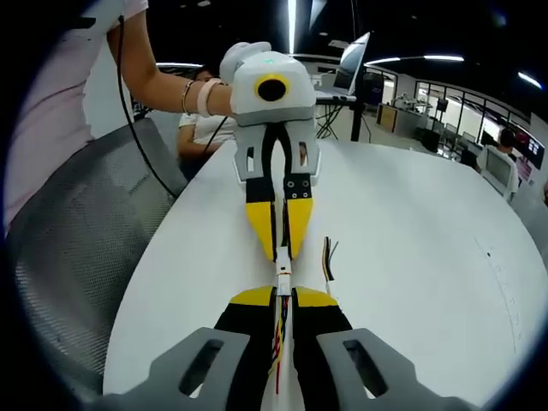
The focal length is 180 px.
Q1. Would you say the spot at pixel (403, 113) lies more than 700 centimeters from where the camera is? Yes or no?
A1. No

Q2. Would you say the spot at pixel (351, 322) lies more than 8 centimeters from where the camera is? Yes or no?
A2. Yes

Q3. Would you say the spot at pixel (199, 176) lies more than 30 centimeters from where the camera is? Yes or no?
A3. Yes

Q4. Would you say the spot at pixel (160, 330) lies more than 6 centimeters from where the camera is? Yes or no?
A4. Yes

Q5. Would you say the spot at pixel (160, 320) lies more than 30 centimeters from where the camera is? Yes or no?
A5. No

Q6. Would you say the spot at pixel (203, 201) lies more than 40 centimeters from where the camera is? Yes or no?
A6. No

